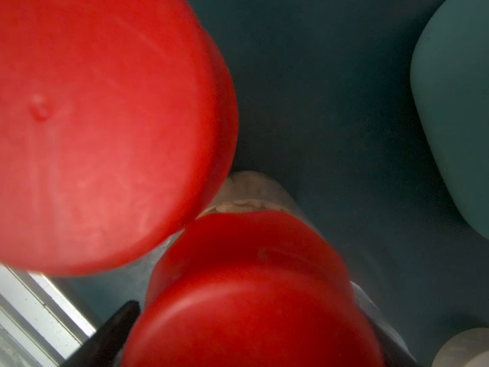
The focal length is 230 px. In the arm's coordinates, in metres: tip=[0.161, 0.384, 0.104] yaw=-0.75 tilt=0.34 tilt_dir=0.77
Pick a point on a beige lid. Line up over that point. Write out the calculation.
Beige lid: at (486, 363)
Going straight down, the gripper lands at: (234, 236)
Gap right in the image ≈ 0.216 m
Gap up in the image ≈ -0.102 m
Image right, in the arm's axes = (cos(yaw), sin(yaw)) = (cos(-0.75), sin(-0.75)) = (0.732, -0.682)
Image up, in the arm's axes = (-sin(yaw), cos(yaw)) = (0.682, 0.732)
Move = gap right * image right + gap up * image up = 0.216 * (0.732, -0.682) + (-0.102) * (0.682, 0.732) = (0.089, -0.222) m
Goal = tip + move = (0.161, 0.384) + (0.089, -0.222) = (0.250, 0.162) m
Length of the move = sqrt(0.089^2 + (-0.222)^2) = 0.239 m
Already lined up (within 0.02 m)? 0.239 >= 0.02, so no
